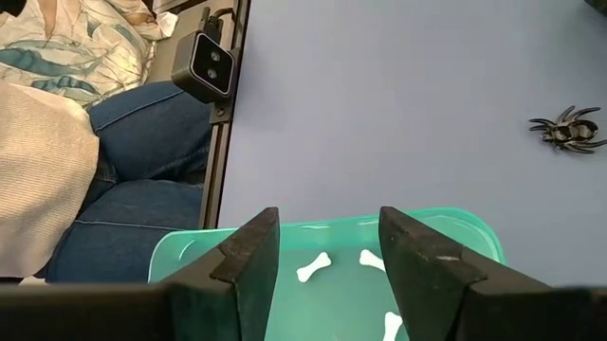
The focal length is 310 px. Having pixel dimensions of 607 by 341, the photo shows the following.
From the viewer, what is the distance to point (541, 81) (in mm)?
180

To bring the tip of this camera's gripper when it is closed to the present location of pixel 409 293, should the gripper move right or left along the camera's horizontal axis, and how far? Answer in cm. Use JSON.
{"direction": "right", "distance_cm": 1.9}

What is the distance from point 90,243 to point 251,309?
435mm

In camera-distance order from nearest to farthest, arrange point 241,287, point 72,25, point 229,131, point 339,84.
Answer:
point 241,287
point 339,84
point 229,131
point 72,25

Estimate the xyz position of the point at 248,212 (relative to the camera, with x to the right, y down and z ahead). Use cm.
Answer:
(-4.3, 3.4, 25.2)

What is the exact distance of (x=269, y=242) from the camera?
0.276 feet

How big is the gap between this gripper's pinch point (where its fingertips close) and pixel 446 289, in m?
0.048

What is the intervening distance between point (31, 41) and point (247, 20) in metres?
2.048

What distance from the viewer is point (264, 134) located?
0.884 feet

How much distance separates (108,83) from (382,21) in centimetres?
219.7

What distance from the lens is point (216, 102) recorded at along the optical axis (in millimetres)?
295

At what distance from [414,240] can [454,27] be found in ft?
0.636

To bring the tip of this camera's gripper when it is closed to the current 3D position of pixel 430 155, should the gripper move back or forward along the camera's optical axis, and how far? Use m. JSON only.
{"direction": "forward", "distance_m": 0.089}

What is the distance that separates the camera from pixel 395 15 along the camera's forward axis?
239 millimetres

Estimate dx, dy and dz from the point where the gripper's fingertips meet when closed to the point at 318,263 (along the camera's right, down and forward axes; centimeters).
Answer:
(0.1, 4.5, 10.1)

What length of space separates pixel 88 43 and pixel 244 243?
2.369 meters

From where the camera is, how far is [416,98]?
213 millimetres

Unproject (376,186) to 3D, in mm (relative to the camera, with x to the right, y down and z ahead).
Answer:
(50, 11, 209)

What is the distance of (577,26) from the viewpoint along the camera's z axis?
0.588 ft

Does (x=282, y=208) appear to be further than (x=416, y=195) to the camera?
Yes

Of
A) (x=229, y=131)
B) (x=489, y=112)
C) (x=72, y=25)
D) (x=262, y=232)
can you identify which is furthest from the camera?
(x=72, y=25)

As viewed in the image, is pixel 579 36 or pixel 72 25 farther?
pixel 72 25

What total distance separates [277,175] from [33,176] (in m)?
0.334

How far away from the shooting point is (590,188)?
0.156m

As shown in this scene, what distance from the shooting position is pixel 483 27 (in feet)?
0.671

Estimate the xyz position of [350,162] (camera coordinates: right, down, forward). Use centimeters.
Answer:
(3.5, -0.6, 22.3)
